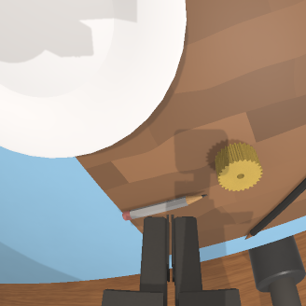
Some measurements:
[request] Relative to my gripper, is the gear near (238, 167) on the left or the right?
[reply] Going by the photo, right.
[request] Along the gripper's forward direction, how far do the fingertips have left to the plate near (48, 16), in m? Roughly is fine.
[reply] 0.12 m in the pointing direction.
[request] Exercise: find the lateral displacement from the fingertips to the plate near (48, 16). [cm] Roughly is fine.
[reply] Looks like 9 cm left.
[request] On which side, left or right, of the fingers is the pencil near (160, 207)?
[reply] left
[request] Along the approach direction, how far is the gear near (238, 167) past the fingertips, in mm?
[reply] Around 102 mm forward.
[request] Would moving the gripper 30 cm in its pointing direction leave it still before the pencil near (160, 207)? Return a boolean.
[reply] false
